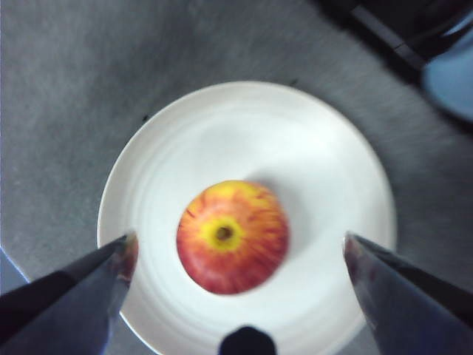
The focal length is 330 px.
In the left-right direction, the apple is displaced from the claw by 0.2 inches to the left.
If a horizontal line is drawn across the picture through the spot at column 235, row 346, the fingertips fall above it.
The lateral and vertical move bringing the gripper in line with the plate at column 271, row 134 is 0.9 inches to the right and 0.4 inches up.
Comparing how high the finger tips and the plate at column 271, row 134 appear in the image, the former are lower.
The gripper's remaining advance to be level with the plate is 5.1 inches.
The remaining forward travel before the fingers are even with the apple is 1.6 inches.
